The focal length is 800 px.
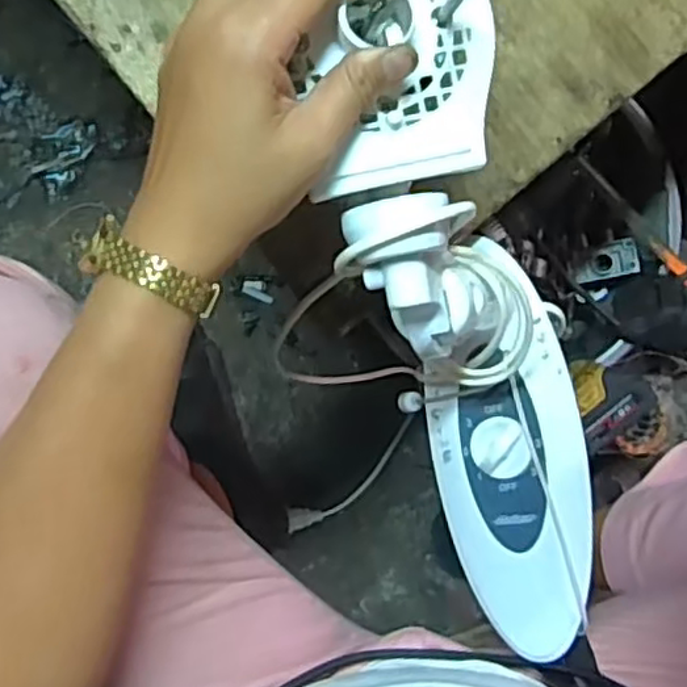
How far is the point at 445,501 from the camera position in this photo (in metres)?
0.49

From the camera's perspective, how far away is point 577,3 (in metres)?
0.47

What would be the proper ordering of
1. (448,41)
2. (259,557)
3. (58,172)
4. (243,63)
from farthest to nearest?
(58,172)
(259,557)
(448,41)
(243,63)

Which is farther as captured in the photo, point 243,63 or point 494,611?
point 494,611

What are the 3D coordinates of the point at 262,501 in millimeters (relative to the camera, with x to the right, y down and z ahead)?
(-75, 145, 740)

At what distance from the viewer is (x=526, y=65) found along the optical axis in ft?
1.52

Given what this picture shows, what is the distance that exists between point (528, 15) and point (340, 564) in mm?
515

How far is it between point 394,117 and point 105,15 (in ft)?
0.68

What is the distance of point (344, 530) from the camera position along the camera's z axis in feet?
2.52

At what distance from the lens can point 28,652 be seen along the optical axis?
29.7 cm

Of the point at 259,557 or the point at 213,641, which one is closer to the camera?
the point at 213,641

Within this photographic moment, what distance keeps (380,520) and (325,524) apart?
0.06 m

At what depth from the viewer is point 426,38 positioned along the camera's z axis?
1.068 ft

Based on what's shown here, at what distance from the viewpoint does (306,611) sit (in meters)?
0.49

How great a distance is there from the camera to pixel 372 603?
0.77 metres

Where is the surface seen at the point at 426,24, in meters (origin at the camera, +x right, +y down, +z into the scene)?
(0.034, -0.132, 0.326)

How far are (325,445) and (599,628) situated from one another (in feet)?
1.05

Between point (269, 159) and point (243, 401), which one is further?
point (243, 401)

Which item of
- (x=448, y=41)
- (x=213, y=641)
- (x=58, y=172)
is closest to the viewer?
(x=448, y=41)

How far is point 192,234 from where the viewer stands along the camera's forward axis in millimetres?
296

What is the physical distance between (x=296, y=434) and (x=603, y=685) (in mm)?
367

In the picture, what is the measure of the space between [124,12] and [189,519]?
0.28m

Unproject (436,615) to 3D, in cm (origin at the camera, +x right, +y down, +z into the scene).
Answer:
(8.8, 25.8, 77.4)
